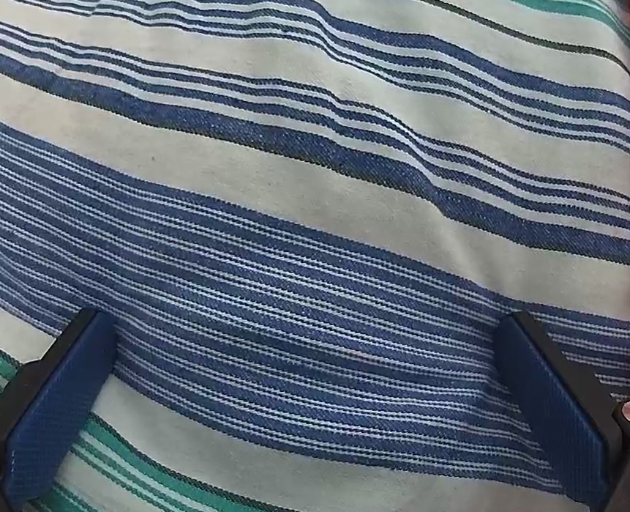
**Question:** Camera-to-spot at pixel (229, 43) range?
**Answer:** 11.1 cm

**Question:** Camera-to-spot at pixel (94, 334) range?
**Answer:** 9.4 cm

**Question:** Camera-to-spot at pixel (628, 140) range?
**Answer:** 10.1 cm

